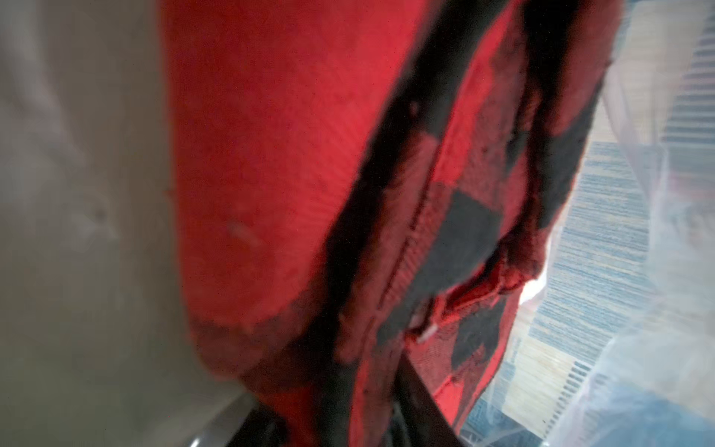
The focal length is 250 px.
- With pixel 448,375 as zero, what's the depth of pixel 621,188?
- 326 mm
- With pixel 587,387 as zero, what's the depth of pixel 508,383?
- 88 mm
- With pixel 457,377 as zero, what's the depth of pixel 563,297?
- 378 mm
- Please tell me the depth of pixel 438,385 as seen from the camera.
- 107 mm
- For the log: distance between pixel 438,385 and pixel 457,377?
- 19 mm
